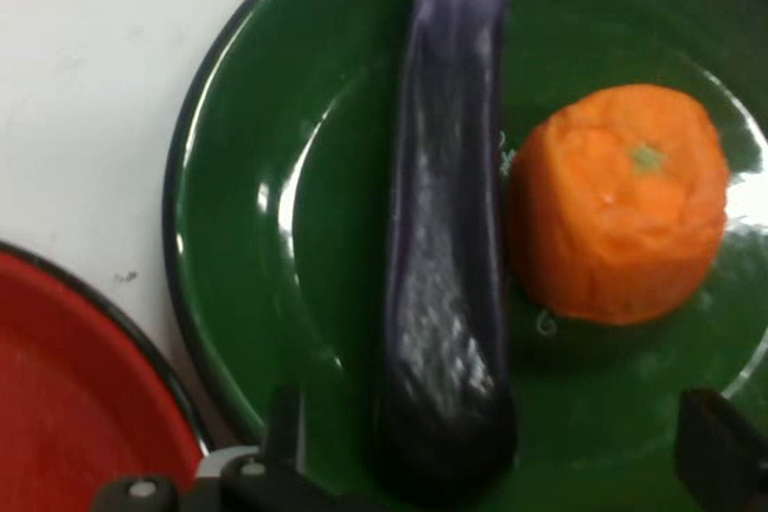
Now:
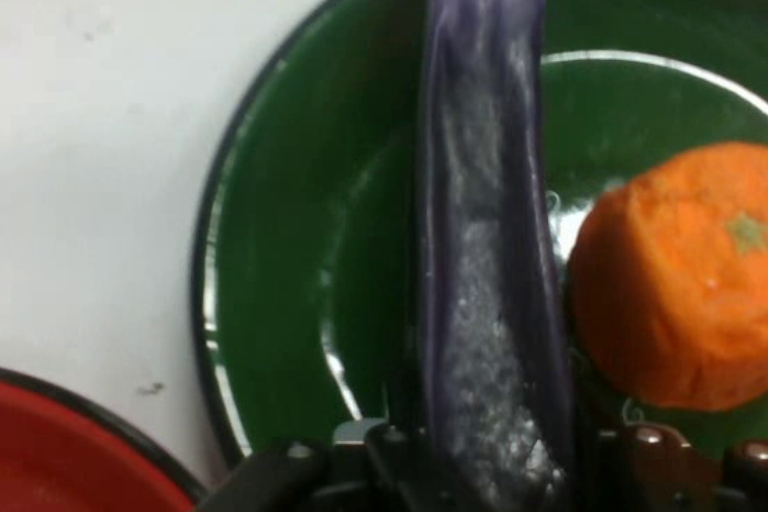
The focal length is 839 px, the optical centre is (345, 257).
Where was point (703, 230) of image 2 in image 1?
[606, 154]
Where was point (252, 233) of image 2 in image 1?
[225, 144]
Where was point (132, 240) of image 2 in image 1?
[121, 147]
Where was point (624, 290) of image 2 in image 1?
[538, 205]
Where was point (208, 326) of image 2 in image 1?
[177, 219]
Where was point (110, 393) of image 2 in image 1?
[90, 278]
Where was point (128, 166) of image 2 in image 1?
[123, 82]
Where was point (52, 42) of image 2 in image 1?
out of view
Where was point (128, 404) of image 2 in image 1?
[105, 288]
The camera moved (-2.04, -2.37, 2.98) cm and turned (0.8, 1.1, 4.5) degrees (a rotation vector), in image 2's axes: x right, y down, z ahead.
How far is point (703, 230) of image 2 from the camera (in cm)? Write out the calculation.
Same point in image 1: (606, 154)
Lens distortion: small
Corrected for the turn = (606, 154) rotated by (-0.8, -1.1, -4.5) degrees = (580, 147)
Shift in x = 580 - 703 = -123 px
Pixels from centre = 580 - 345 = 235 px
Depth = (focal length · move right - pixels from centre · move ahead) / shift = (839 · (-2.04) - 235 · 2.98) / (-123) = (-1711.56 - 700.3) / (-123) = -2411.86 / (-123) = 19.6 cm
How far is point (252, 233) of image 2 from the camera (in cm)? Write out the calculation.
Same point in image 1: (225, 144)
Lens distortion: small
Corrected for the turn = (225, 144) rotated by (-0.8, -1.1, -4.5) degrees = (201, 166)
Shift in y = 166 - 233 = -67 px
Pixels from centre = 166 - 257 = -91 px
Depth = (focal length · move down - pixels from centre · move ahead) / shift = (839 · (-2.37) - (-91) · 2.98) / (-67) = (-1988.43 - (-271.18)) / (-67) = -1717.25 / (-67) = 25.6 cm
